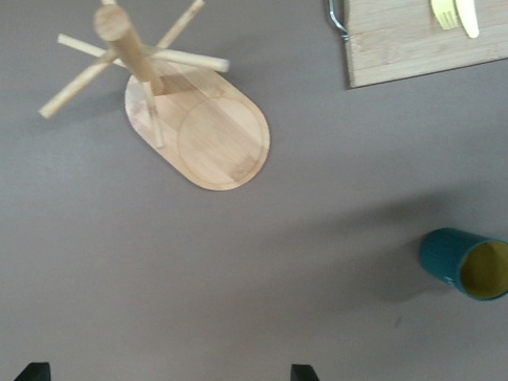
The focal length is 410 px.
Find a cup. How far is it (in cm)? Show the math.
Pixel: (480, 266)
Edges: (464, 292), (477, 236)
Span in pixels = sqrt((477 - 464)^2 + (292 - 236)^2) = 57 px
True span ≈ 7.8 cm
Distance = focal length * true span / span in pixels = 410 * 7.8 / 57 = 56.1 cm
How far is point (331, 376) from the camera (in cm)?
64.6
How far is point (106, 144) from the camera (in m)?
0.580
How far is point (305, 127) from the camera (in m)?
0.573
